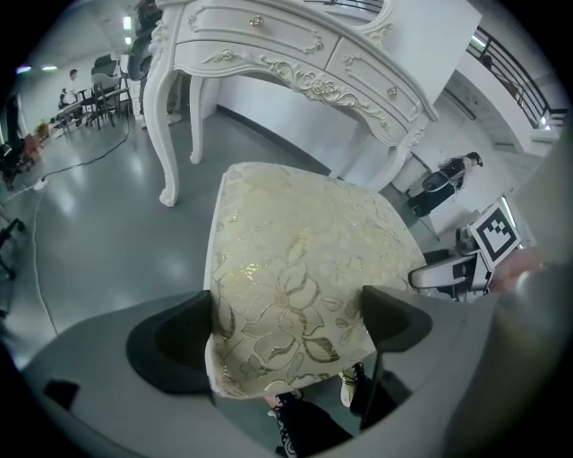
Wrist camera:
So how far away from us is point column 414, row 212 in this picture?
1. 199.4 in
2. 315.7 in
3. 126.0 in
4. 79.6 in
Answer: 4
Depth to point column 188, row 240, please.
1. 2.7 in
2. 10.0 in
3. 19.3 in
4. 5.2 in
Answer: 3
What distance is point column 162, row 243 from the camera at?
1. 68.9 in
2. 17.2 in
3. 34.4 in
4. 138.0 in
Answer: 2
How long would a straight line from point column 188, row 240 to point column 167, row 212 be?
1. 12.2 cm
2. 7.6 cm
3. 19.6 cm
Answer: 3
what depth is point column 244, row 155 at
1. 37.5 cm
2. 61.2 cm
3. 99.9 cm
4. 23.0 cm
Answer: 3
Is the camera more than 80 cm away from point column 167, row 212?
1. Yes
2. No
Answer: 2
